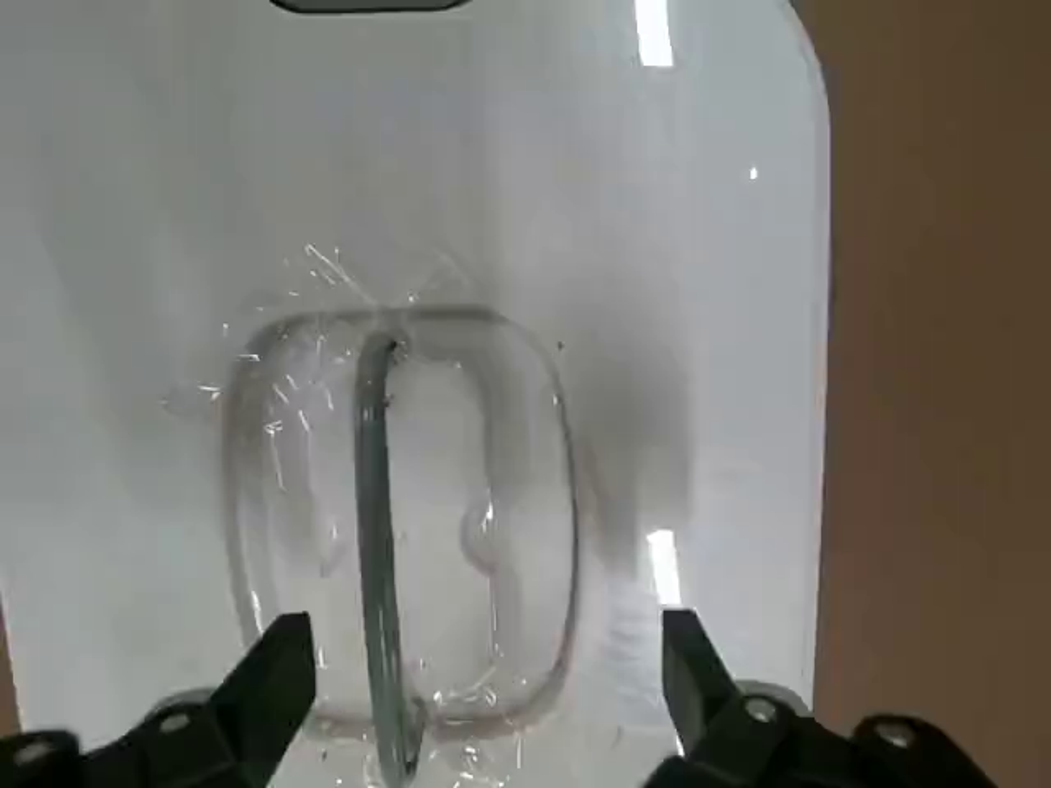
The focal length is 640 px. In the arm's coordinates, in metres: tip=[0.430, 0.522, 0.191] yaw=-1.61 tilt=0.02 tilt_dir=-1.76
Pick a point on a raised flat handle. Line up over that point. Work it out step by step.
Raised flat handle: pixel (376, 542)
Spot straight below the gripper: (495, 584)
Error right in the image ≈ -0.032 m
Error up in the image ≈ 0.014 m
Image right, in the arm's axes = (cos(yaw), sin(yaw)) = (cos(-1.61), sin(-1.61)) = (-0.039, -0.999)
Image up, in the arm's axes = (-sin(yaw), cos(yaw)) = (0.999, -0.039)
Move = error right · image right + error up · image up = -0.032 · (-0.039, -0.999) + 0.014 · (0.999, -0.039) = (0.015, 0.031) m
New position = tip + move = (0.430, 0.522) + (0.015, 0.031) = (0.445, 0.553) m
Distance to move = √(0.015² + 0.031²) = 0.034 m
Lined up already (within 0.02 m)? 0.034 ≥ 0.02, so no
